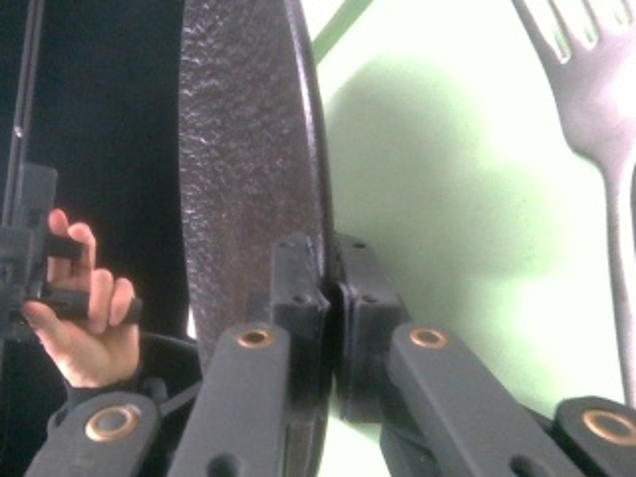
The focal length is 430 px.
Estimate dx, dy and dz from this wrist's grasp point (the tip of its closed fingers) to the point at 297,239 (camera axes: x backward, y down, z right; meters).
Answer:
(-0.014, -0.006, -0.005)

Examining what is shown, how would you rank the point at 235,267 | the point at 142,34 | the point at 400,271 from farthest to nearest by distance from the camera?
the point at 142,34 > the point at 235,267 > the point at 400,271

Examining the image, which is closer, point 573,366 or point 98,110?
point 573,366

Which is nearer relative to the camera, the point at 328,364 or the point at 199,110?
the point at 328,364

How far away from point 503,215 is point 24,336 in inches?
12.82

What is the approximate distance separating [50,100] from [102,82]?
171 mm

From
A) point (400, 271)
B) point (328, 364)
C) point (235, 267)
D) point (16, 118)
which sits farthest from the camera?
point (16, 118)

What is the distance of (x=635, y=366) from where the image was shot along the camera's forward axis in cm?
9.1

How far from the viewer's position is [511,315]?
11.7 cm

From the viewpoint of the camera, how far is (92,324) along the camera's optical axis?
334 mm

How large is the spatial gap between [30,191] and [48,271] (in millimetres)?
68

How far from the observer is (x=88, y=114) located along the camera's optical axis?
4.391 ft

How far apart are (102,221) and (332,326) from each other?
1.359 metres

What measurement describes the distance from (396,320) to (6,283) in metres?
0.273

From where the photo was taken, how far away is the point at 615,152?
95 millimetres

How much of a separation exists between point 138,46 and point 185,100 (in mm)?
1419

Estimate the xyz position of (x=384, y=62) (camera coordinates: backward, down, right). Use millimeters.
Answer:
(-178, -71, 27)

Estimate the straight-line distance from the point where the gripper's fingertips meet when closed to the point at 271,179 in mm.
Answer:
58

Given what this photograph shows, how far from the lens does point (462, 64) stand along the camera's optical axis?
0.138 meters

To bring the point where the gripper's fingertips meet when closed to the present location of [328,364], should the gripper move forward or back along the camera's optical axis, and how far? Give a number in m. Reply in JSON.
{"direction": "back", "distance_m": 0.025}

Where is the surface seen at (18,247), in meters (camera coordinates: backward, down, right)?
(-0.248, 0.006, -0.183)

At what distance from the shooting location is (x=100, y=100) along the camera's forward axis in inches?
53.30

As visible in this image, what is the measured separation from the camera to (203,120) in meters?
0.214

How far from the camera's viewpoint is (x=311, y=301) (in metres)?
0.079

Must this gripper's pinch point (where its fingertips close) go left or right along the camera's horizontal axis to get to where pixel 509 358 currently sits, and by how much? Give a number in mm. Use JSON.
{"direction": "right", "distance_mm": 51}

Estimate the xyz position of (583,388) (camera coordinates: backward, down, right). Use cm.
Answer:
(-10.0, 3.3, 5.8)

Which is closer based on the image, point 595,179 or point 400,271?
point 595,179
